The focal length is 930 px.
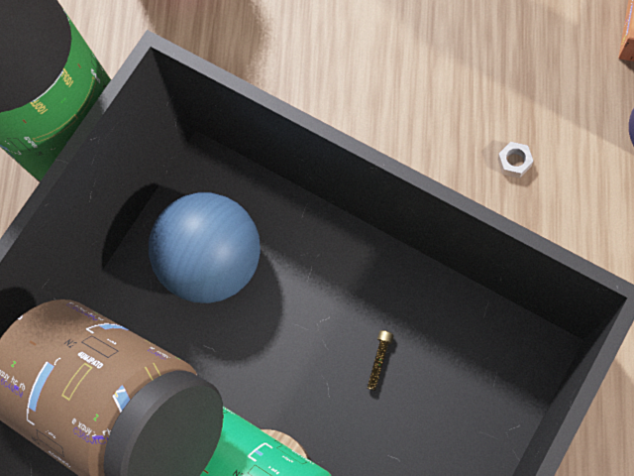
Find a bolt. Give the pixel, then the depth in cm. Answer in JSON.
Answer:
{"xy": [379, 358], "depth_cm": 56.4}

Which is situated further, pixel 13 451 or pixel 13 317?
pixel 13 451

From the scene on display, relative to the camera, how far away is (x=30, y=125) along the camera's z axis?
1.624 ft

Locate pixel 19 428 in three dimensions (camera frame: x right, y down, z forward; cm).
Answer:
(-14.3, 9.2, 45.1)

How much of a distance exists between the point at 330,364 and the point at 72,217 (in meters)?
0.176

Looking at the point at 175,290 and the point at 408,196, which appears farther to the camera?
the point at 175,290

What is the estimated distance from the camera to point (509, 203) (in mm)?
594

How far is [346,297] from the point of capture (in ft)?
1.914

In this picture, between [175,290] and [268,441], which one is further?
[175,290]

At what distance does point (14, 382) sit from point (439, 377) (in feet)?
0.818

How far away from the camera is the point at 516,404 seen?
0.555 meters

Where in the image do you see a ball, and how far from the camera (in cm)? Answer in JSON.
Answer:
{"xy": [204, 248], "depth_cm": 53.3}

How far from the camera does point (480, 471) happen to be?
546 millimetres

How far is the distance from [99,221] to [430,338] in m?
0.213

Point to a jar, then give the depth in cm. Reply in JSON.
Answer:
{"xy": [101, 396], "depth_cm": 41.6}

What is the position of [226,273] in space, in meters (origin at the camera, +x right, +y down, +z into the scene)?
(-0.052, 0.020, 0.540)

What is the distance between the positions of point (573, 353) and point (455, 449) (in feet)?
0.304

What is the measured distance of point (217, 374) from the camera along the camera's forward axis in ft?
1.892

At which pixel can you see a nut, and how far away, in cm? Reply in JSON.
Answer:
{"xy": [517, 151], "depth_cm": 59.8}

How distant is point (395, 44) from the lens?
2.078 ft

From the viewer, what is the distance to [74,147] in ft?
1.639
